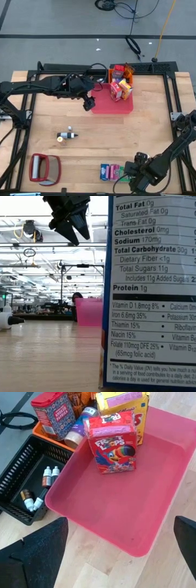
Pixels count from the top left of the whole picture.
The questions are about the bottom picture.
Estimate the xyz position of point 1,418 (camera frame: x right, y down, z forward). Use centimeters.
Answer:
(-74.8, -55.4, 138.1)

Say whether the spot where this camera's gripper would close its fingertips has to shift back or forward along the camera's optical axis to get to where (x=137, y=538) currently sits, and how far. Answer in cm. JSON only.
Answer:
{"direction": "forward", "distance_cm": 20.6}

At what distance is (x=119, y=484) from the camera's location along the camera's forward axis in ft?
1.163

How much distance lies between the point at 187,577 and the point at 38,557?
298 mm

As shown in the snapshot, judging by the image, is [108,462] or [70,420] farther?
[70,420]

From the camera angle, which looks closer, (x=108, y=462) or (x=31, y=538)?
(x=31, y=538)

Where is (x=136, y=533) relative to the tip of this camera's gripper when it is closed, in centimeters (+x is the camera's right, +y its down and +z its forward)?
(5.8, 6.0, 20.9)

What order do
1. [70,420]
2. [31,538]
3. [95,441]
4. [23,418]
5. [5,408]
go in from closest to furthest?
[31,538]
[95,441]
[70,420]
[23,418]
[5,408]

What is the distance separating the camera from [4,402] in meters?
1.669

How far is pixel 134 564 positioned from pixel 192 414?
0.341 metres

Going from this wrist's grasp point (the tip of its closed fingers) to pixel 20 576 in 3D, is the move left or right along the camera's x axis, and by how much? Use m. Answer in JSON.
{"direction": "left", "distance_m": 0.039}

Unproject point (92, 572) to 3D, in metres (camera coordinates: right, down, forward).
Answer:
(-0.009, 0.147, 0.309)

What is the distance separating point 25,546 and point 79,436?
1.014 feet

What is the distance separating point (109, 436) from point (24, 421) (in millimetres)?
1494

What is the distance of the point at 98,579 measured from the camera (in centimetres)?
30.4

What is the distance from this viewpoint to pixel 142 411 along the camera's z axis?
287 mm

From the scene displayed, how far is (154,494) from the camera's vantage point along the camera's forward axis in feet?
1.106

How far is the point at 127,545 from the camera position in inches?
12.36

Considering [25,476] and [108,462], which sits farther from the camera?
[25,476]

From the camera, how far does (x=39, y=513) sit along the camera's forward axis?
31.1 cm

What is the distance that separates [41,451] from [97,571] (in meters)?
0.272

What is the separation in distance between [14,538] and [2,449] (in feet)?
4.520

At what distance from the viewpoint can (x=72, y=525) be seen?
13.49 inches

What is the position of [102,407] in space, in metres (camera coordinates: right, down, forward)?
(0.007, -0.126, 0.269)

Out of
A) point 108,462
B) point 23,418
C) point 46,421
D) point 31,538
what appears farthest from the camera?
point 23,418

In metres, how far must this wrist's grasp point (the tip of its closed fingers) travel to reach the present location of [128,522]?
0.226

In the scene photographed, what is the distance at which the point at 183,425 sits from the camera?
32.3 cm
